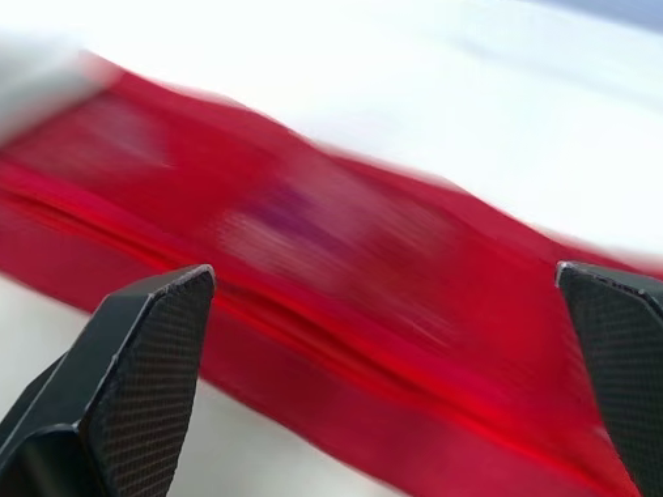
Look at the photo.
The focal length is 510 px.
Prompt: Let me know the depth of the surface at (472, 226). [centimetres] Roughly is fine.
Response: 28 centimetres.

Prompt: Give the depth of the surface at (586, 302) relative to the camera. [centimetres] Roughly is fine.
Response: Depth: 9 centimetres.

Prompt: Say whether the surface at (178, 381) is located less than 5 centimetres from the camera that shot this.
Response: nope

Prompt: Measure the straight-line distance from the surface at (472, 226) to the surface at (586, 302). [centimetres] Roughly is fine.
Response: Around 20 centimetres.

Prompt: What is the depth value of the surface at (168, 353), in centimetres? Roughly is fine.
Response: Roughly 8 centimetres from the viewpoint.

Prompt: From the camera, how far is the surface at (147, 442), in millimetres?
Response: The depth is 68 millimetres.

